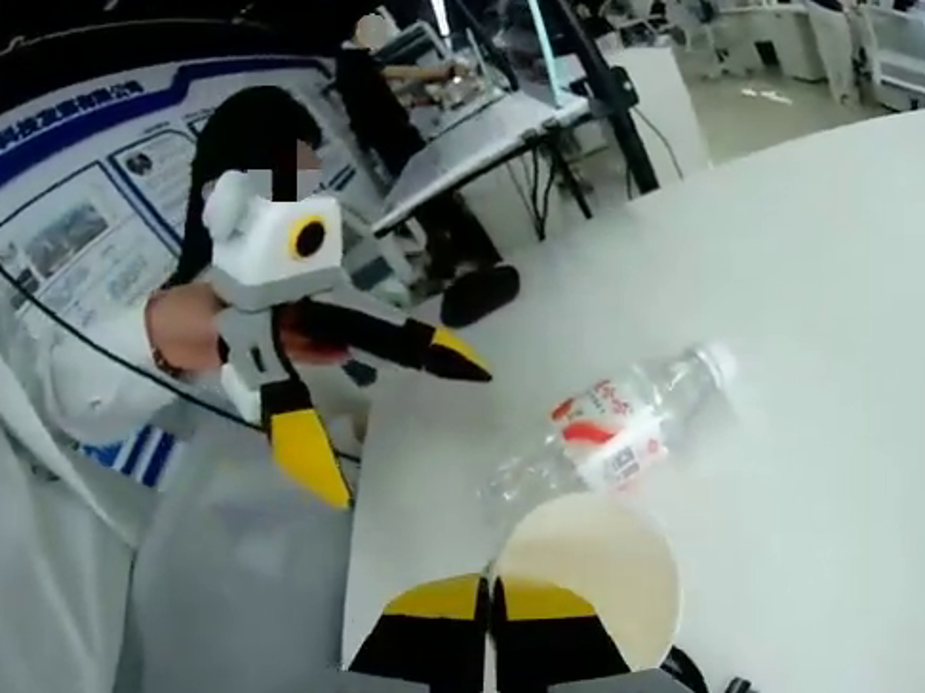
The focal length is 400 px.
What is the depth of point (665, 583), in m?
0.114
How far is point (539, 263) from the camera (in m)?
0.447
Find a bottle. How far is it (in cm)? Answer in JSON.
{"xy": [608, 433], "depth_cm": 20.6}
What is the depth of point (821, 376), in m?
0.196
